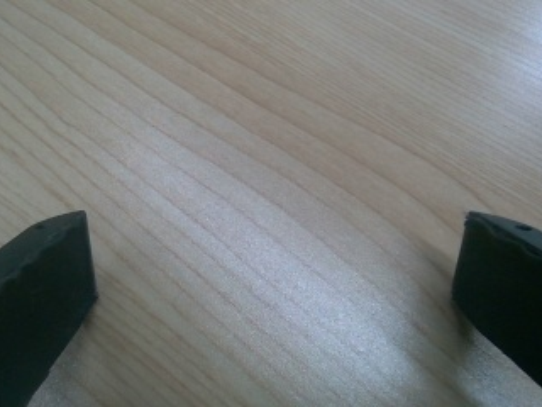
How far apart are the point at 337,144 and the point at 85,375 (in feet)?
0.312

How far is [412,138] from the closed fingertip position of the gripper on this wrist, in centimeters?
5.4

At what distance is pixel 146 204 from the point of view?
0.105m

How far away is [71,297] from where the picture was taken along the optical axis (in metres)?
0.071

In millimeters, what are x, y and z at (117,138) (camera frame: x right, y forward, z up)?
(-49, 114, 21)

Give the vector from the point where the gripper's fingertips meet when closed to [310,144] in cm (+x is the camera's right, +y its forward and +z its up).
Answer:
(1.3, 0.5, 2.5)

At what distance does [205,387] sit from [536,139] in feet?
0.411

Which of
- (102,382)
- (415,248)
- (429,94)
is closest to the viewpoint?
(102,382)

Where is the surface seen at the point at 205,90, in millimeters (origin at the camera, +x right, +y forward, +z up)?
(-23, 125, 39)

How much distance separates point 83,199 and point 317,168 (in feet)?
0.231

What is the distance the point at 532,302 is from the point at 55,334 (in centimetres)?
8.7

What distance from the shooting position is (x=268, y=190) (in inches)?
4.32

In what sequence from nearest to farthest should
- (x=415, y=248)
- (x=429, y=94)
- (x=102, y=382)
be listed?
(x=102, y=382), (x=415, y=248), (x=429, y=94)

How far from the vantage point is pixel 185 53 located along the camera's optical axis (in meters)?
0.132

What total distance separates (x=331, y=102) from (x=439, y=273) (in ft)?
0.207

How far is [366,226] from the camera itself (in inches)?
4.22

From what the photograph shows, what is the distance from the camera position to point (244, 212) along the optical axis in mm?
106

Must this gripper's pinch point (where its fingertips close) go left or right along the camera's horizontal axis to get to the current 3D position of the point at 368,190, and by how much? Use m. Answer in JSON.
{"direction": "right", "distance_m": 0.030}

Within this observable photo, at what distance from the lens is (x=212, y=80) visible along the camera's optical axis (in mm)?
127

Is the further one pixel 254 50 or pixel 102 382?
pixel 254 50

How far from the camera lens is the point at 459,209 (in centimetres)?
11.2

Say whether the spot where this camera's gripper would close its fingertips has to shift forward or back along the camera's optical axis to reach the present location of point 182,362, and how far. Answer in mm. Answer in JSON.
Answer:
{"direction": "back", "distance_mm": 25}

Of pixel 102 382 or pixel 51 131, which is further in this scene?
pixel 51 131

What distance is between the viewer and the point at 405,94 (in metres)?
0.130

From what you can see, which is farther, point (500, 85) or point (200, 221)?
point (500, 85)

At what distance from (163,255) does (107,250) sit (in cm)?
1.6

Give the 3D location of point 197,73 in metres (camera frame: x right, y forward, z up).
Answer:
(-0.026, 0.128, 0.046)
